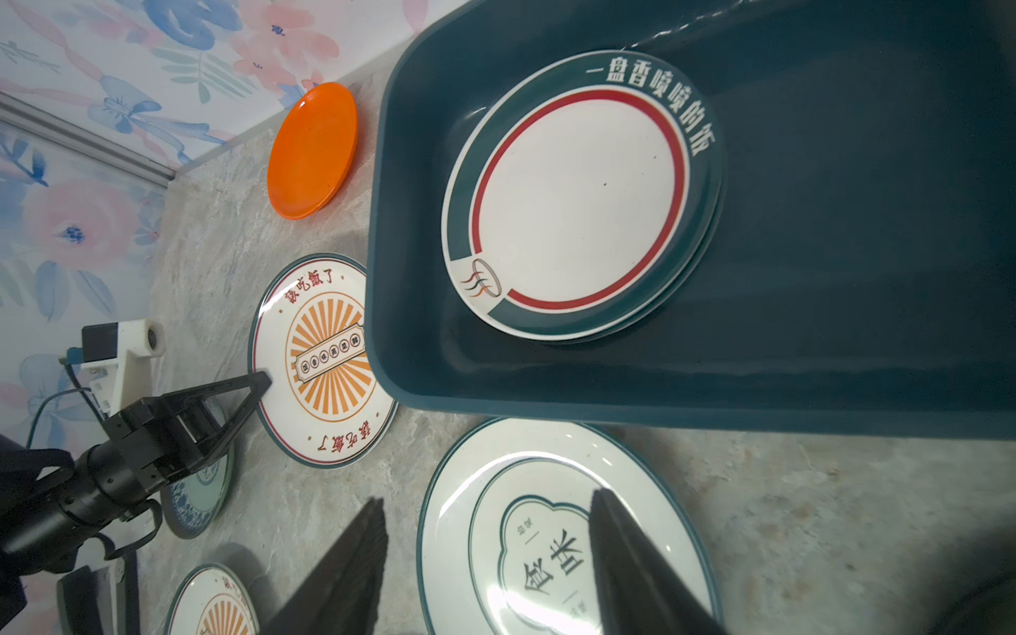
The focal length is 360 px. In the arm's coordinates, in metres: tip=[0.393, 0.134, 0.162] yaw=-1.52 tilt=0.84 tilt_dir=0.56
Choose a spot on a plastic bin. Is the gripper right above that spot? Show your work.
Plastic bin: at (841, 316)
Spot straight below the gripper: (596, 462)
Offset right in the picture: about 0.123 m
Offset up in the picture: about 0.071 m
Picture right, in the arm's axes = (cos(yaw), sin(yaw)) = (cos(-1.52), sin(-1.52)) = (0.051, -0.999)
Picture up, in the arm's axes = (-sin(yaw), cos(yaw)) = (0.999, 0.051)
Move = offset right * picture right + offset up * picture up = 0.123 * (0.051, -0.999) + 0.071 * (0.999, 0.051) = (0.077, -0.119) m
New position = tip + move = (0.393, 0.134) + (0.077, -0.119) = (0.470, 0.015) m
Distance to move = sqrt(0.077^2 + (-0.119)^2) = 0.142 m
Lined up (within 0.02 m)? 0.142 >= 0.02, so no
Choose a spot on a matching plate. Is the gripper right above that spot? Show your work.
Matching plate: at (583, 190)
Spot straight below the gripper: (596, 462)
Offset right in the picture: about 0.006 m, after correcting for the viewing angle (in raw pixels, the point is left of the landing spot)
Offset up in the picture: about 0.158 m
Picture right, in the arm's axes = (cos(yaw), sin(yaw)) = (cos(-1.52), sin(-1.52)) = (0.051, -0.999)
Picture up, in the arm's axes = (-sin(yaw), cos(yaw)) = (0.999, 0.051)
Move = offset right * picture right + offset up * picture up = 0.006 * (0.051, -0.999) + 0.158 * (0.999, 0.051) = (0.158, 0.002) m
New position = tip + move = (0.393, 0.134) + (0.158, 0.002) = (0.551, 0.136) m
Distance to move = sqrt(0.158^2 + 0.002^2) = 0.158 m
Lined up (within 0.02 m)? 0.158 >= 0.02, so no
